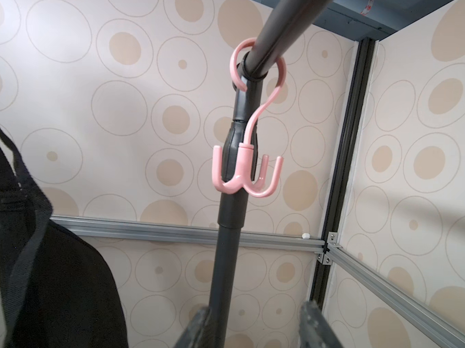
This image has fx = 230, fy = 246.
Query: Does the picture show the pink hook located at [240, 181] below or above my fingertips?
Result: Above.
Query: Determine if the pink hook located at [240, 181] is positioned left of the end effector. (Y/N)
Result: Y.
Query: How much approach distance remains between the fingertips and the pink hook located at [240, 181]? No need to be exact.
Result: Approx. 4 in.
